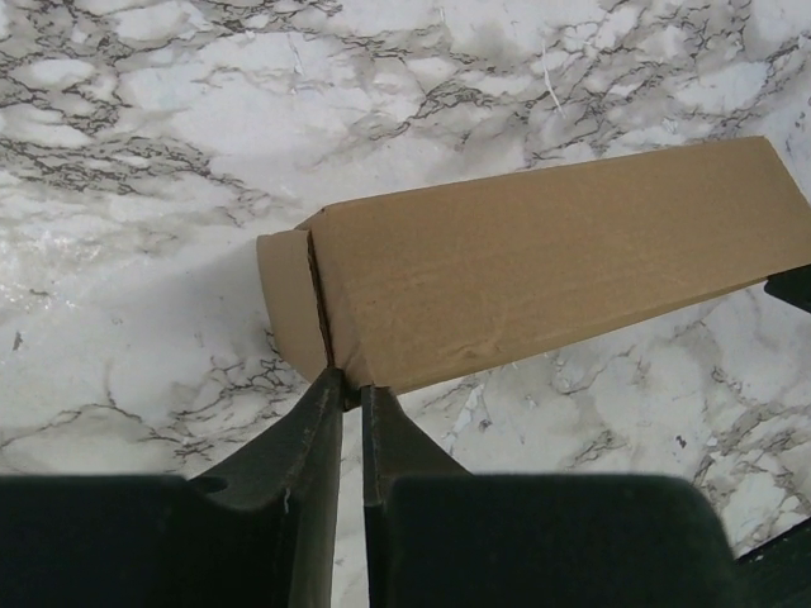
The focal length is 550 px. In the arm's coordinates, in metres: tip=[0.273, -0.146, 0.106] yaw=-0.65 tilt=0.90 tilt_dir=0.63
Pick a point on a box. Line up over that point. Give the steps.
Box: pixel (431, 284)
Where the gripper would land: (295, 353)
Gap right in the picture ≈ 0.018 m
Gap up in the picture ≈ 0.026 m
Picture right, in the arm's axes = (cos(yaw), sin(yaw)) = (cos(-0.65), sin(-0.65)) = (0.796, -0.605)
Picture up, in the arm's axes = (-sin(yaw), cos(yaw)) = (0.605, 0.796)
Move = gap right · picture right + gap up · picture up = 0.018 · (0.796, -0.605) + 0.026 · (0.605, 0.796) = (0.030, 0.010) m
Target = tip + move = (0.273, -0.146) + (0.030, 0.010) = (0.303, -0.136) m
Length of the move = √(0.030² + 0.010²) = 0.032 m
Lined up to begin with (within 0.02 m)? 0.032 ≥ 0.02, so no
